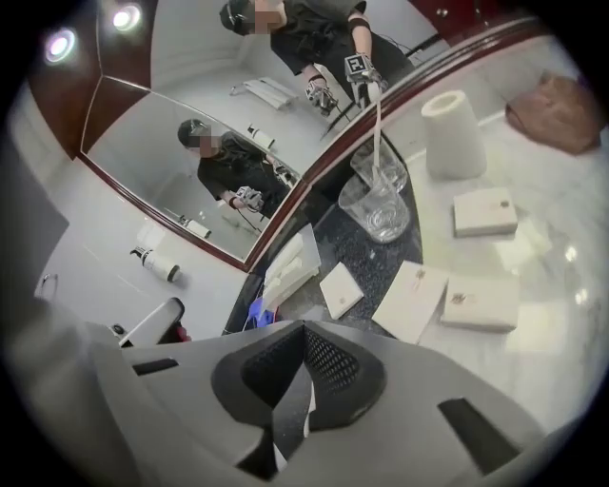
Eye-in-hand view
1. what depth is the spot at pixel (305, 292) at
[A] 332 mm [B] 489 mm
A
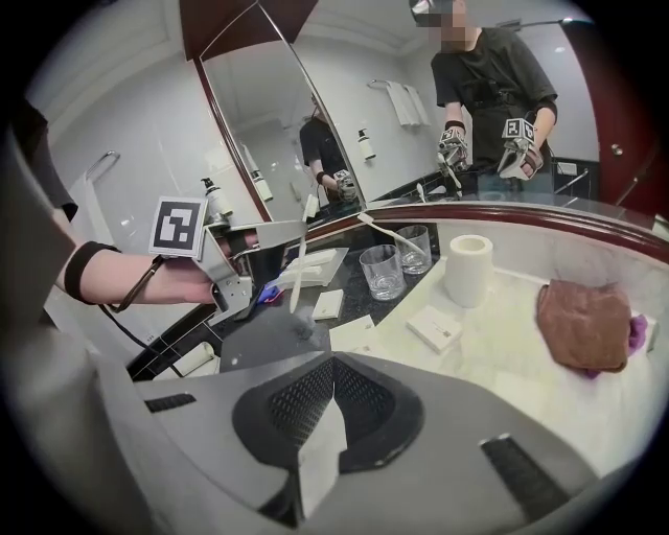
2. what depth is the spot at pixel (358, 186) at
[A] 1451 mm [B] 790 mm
B
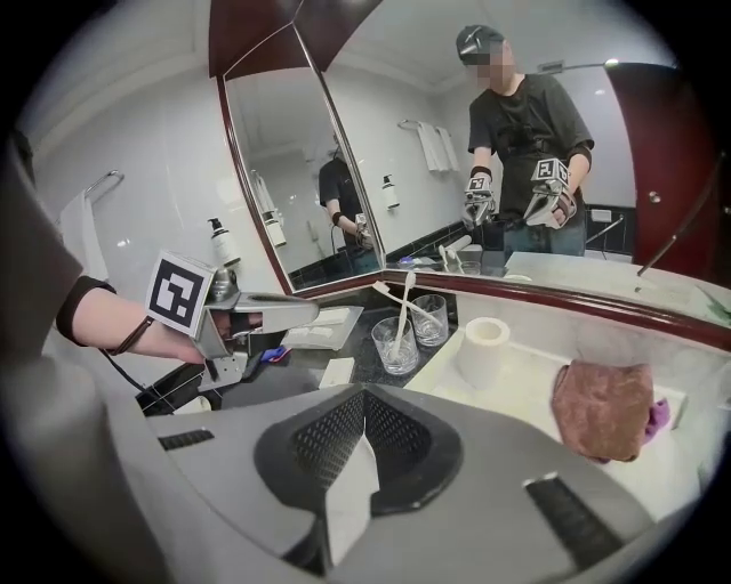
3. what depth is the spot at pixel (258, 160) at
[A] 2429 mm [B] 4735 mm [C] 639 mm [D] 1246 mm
D
